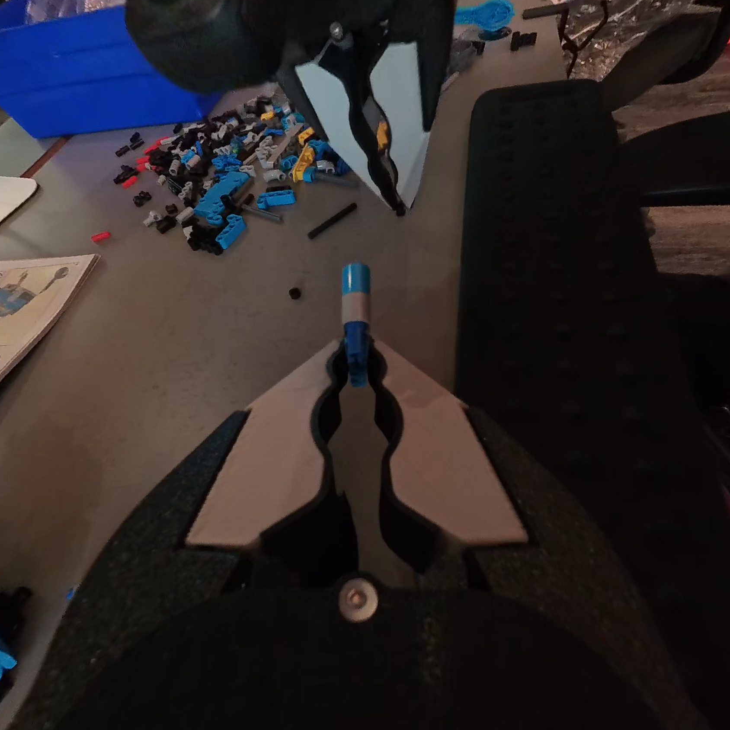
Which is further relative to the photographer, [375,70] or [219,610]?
[375,70]

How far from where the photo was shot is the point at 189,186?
0.34 m

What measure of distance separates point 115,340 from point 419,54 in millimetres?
255

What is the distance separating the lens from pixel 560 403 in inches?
6.05

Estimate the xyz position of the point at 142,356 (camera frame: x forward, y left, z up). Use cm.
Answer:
(23.9, 15.3, 0.5)

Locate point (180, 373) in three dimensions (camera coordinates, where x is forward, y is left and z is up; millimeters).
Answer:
(226, 120, -6)

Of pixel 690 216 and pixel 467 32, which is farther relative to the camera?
pixel 690 216

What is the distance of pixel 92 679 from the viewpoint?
4.5cm

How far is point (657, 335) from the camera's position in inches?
6.39

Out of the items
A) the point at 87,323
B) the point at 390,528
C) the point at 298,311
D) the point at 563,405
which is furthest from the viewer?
the point at 87,323

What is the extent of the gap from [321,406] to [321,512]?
0.107ft

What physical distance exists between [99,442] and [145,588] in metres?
0.20

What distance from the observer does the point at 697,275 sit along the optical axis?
0.30m

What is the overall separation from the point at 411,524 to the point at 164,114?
0.53m

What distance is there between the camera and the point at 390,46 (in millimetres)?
161

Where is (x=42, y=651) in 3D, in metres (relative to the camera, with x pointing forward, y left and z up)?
(0.154, 0.147, -0.131)

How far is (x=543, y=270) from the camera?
194 millimetres

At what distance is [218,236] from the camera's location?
0.923 feet

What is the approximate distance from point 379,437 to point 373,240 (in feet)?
0.50

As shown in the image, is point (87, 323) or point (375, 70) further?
point (87, 323)

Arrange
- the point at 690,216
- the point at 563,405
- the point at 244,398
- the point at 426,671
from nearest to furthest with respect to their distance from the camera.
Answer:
the point at 426,671
the point at 563,405
the point at 244,398
the point at 690,216

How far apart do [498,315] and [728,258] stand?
128.3cm

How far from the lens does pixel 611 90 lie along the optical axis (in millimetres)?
739
